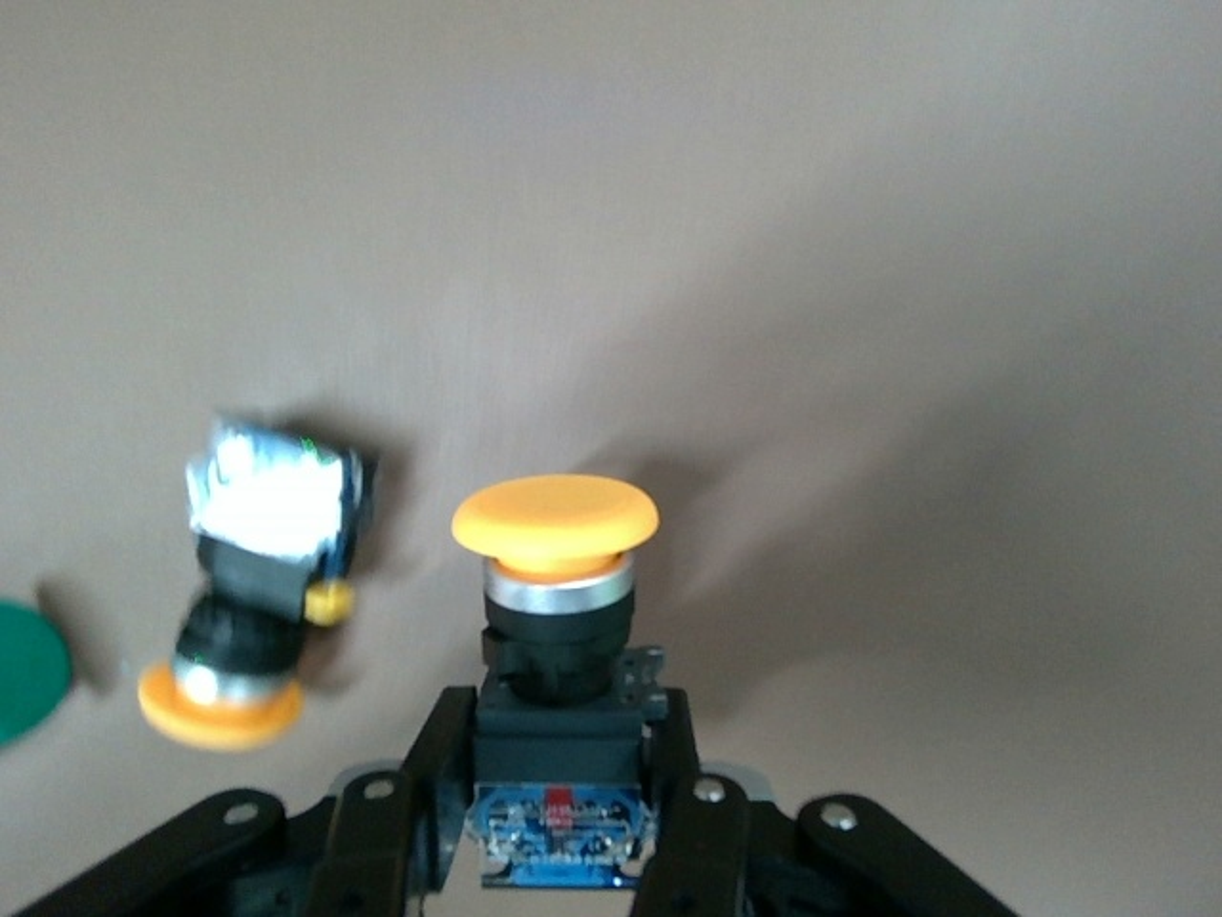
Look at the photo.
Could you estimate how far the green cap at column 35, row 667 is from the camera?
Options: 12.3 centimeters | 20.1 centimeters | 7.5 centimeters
20.1 centimeters
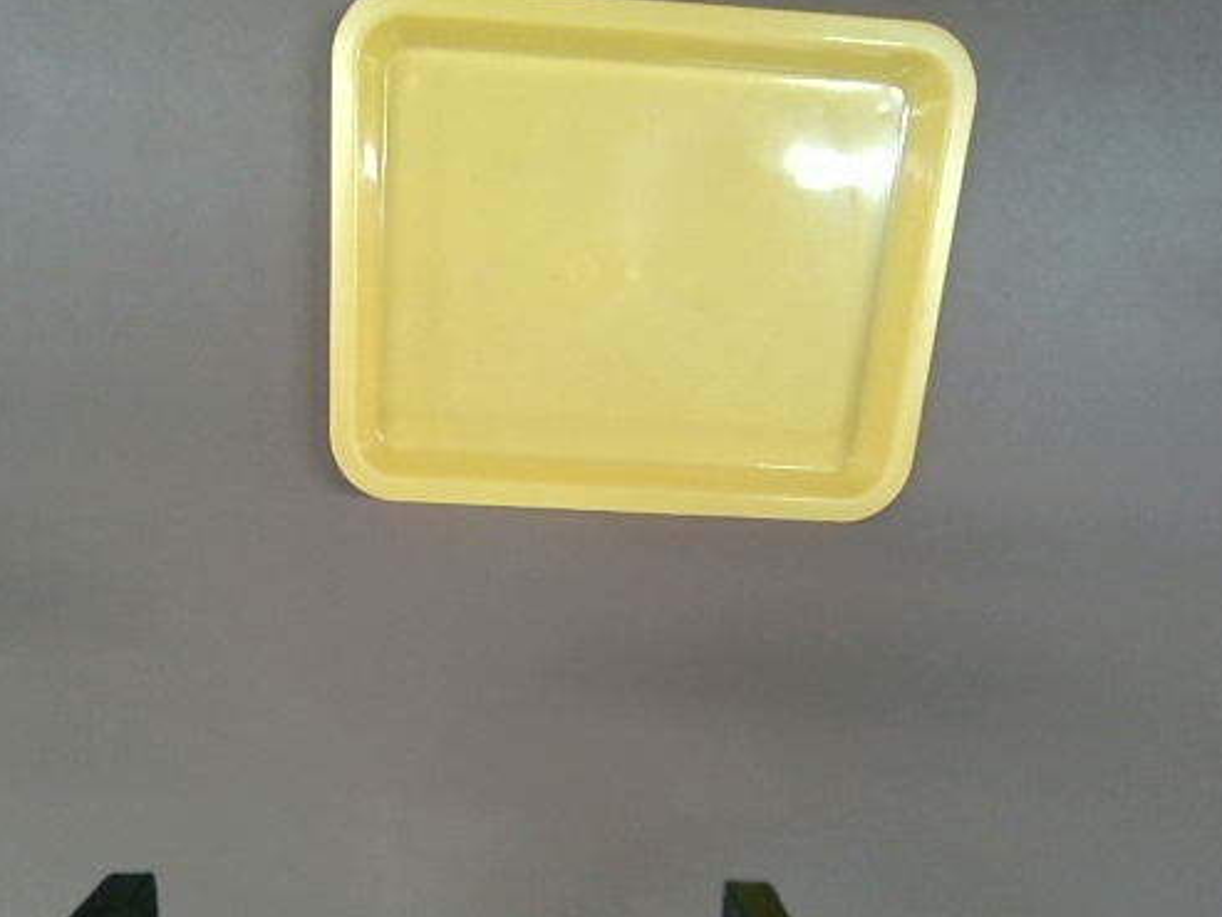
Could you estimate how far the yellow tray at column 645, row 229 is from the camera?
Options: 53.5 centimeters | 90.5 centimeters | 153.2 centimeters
53.5 centimeters
